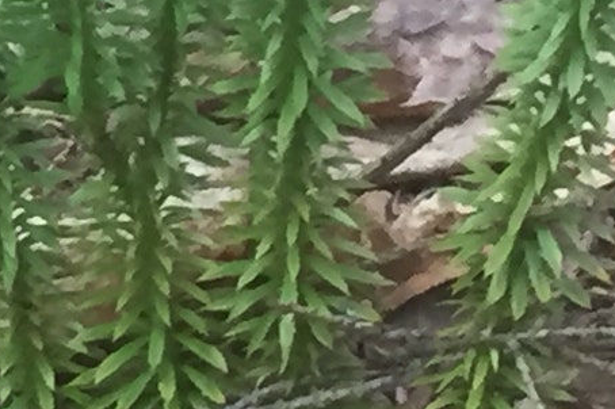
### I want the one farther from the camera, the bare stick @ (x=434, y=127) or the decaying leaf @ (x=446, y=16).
the decaying leaf

